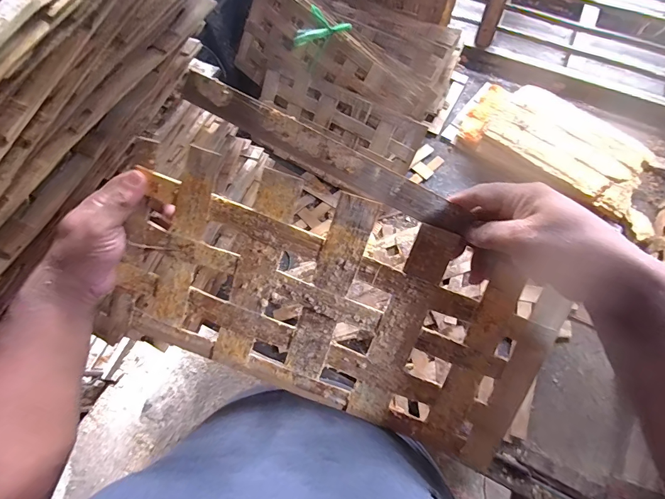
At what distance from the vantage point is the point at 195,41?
515 mm

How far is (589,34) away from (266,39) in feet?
3.333

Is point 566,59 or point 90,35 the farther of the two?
point 566,59

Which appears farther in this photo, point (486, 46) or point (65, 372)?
point (486, 46)

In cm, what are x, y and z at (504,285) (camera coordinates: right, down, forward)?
(17.0, 3.6, 34.9)

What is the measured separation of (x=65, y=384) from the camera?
1.129 ft

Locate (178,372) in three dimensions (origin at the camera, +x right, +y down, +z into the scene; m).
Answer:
(-0.633, 0.506, 1.455)

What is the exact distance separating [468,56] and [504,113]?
28.6 centimetres

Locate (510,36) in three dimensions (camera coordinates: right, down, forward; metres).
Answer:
(0.558, -0.668, 1.109)

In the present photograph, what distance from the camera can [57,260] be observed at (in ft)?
1.077

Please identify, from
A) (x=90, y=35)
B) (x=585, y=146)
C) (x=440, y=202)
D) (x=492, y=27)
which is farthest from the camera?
(x=492, y=27)

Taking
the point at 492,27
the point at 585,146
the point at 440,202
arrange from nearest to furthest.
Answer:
1. the point at 440,202
2. the point at 585,146
3. the point at 492,27

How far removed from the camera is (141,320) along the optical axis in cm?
40.4

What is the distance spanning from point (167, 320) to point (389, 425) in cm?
27.6

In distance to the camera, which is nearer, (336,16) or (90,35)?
(90,35)

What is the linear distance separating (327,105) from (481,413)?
770 mm

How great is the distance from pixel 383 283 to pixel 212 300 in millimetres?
187

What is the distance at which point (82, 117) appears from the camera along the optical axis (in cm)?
40.5

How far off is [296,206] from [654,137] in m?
1.195

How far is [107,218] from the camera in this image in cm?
33.5

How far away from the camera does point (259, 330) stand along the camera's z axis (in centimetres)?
39.2

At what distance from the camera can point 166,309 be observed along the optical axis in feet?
1.297

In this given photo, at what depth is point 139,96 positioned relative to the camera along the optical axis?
460mm
